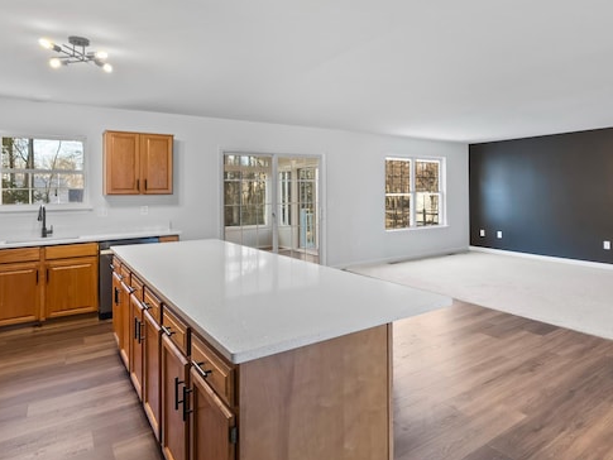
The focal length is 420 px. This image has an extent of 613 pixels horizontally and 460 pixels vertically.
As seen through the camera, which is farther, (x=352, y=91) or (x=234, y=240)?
(x=234, y=240)

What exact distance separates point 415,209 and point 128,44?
6375 mm

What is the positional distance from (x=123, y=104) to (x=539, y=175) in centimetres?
698

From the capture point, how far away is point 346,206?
23.6 ft

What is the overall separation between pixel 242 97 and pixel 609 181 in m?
6.04

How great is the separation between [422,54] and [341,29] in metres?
0.84

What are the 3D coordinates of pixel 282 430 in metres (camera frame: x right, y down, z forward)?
(-0.07, 0.60, 1.25)

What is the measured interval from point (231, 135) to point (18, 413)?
4.32 meters

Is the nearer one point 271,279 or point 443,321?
point 271,279

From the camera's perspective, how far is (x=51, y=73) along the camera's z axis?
373cm

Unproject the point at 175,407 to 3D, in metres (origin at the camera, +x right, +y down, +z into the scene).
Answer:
(-0.54, 0.74, 1.73)

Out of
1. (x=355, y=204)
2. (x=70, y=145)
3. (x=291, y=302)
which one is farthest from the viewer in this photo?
(x=355, y=204)

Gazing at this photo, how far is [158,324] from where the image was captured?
1938mm

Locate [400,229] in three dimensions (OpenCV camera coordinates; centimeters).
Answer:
(181, -1, 804)

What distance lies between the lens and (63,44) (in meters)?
3.09

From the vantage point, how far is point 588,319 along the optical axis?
416 cm

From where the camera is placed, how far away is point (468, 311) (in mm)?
4467

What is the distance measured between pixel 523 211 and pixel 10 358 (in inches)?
317

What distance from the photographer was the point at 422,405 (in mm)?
2505

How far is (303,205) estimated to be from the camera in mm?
6786

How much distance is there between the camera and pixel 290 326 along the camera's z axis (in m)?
1.32

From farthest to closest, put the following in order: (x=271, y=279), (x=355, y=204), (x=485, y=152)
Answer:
1. (x=485, y=152)
2. (x=355, y=204)
3. (x=271, y=279)

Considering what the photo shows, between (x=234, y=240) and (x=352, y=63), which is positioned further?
(x=234, y=240)
